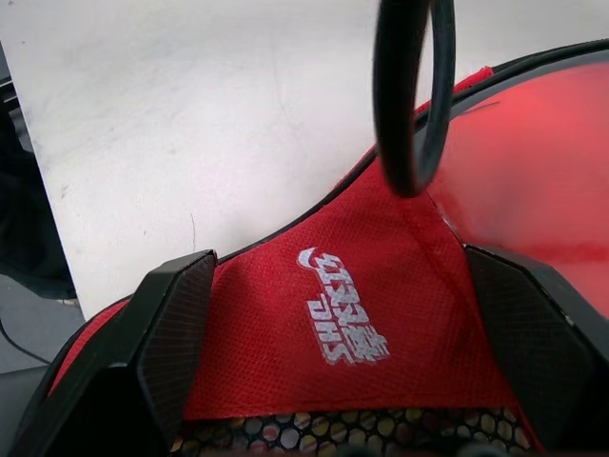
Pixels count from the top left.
**Question:** Does the spot at column 90, row 261 lie beyond 20 cm of the camera? Return a boolean.
**Answer:** False

**Question:** Depth-wise, the white logo at pixel column 344, row 307 or the spot at column 261, row 66: which comes first?
**Answer:** That's the white logo at pixel column 344, row 307.

**Question:** How far from the camera would you say the spot at column 34, row 132 is?
**Answer:** Somewhere near 16.4 cm.

**Question:** Depth estimate for the spot at column 206, row 411, please.
**Answer:** Roughly 8.5 cm from the viewpoint.

**Question:** Estimate the distance between the camera and the spot at column 413, row 282.
**Answer:** Around 9.8 cm.

**Question:** Could you estimate how far the spot at column 158, row 36 is from the camera?
**Answer:** It's about 18.8 cm away.

**Question:** How far back from the lens is the spot at column 430, row 286?
**Answer:** The spot at column 430, row 286 sits about 9.7 cm away.

